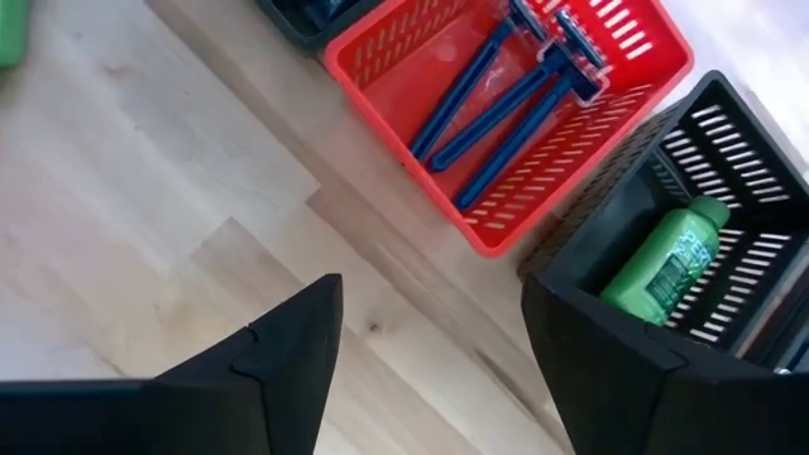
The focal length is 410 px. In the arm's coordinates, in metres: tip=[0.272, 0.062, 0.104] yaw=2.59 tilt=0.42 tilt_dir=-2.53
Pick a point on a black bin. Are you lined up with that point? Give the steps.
Black bin: at (700, 151)
Spot straight below the gripper: (384, 264)
Error right in the image: about 0.192 m
Error up in the image: about 0.068 m
Image right, in the arm's axes = (cos(yaw), sin(yaw)) = (cos(2.59), sin(2.59)) = (-0.852, 0.524)
Image up, in the arm's axes = (-sin(yaw), cos(yaw)) = (-0.524, -0.852)
Move = error right * image right + error up * image up = 0.192 * (-0.852, 0.524) + 0.068 * (-0.524, -0.852) = (-0.199, 0.043) m
New position = tip + move = (0.272, 0.062) + (-0.199, 0.043) = (0.073, 0.105) m
Length of the move = sqrt((-0.199)^2 + 0.043^2) = 0.204 m
Lined up (within 0.02 m)? 0.204 >= 0.02, so no
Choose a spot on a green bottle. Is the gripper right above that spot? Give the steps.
Green bottle: at (661, 272)
Spot straight below the gripper: (384, 264)
Error right in the image: about 0.157 m
Error up in the image: about -0.004 m
Image right, in the arm's axes = (cos(yaw), sin(yaw)) = (cos(2.59), sin(2.59)) = (-0.852, 0.524)
Image up, in the arm's axes = (-sin(yaw), cos(yaw)) = (-0.524, -0.852)
Move = error right * image right + error up * image up = 0.157 * (-0.852, 0.524) + (-0.004) * (-0.524, -0.852) = (-0.132, 0.086) m
New position = tip + move = (0.272, 0.062) + (-0.132, 0.086) = (0.140, 0.148) m
Length of the move = sqrt((-0.132)^2 + 0.086^2) = 0.158 m
Lined up (within 0.02 m)? 0.158 >= 0.02, so no
